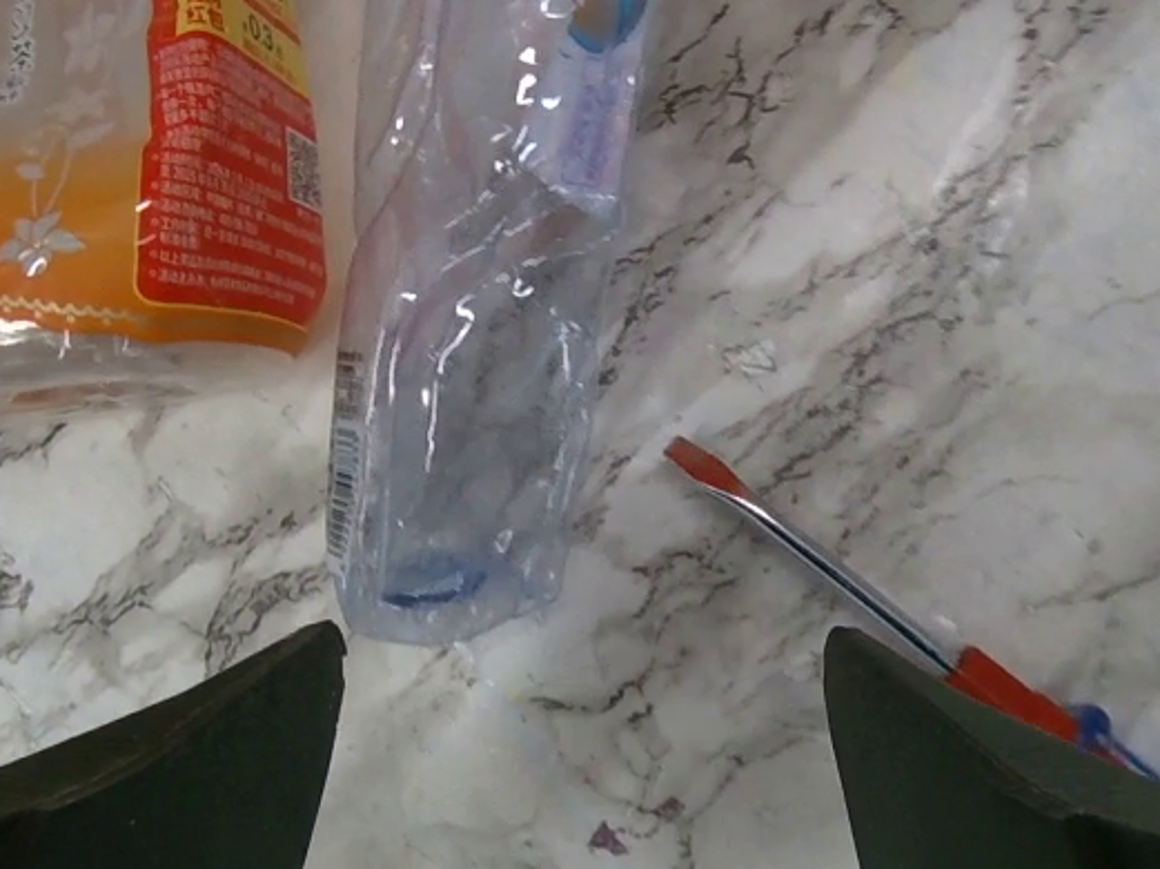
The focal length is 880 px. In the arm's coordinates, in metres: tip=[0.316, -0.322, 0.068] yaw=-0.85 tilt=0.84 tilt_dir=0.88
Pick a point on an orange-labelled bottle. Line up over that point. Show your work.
Orange-labelled bottle: at (105, 172)
Going straight down, the gripper lands at: (631, 609)
Offset right in the image ≈ -0.079 m
Offset up in the image ≈ 0.080 m
Image right, in the arm's axes = (cos(yaw), sin(yaw)) = (cos(-0.85), sin(-0.85)) = (0.660, -0.751)
Image up, in the arm's axes = (-sin(yaw), cos(yaw)) = (0.751, 0.660)
Move = offset right × image right + offset up × image up = -0.079 × (0.660, -0.751) + 0.080 × (0.751, 0.660) = (0.008, 0.112) m
Goal = tip + move = (0.316, -0.322) + (0.008, 0.112) = (0.324, -0.210) m
Distance to move = √(0.008² + 0.112²) = 0.112 m
Lined up to begin with (within 0.02 m)? 0.112 ≥ 0.02, so no
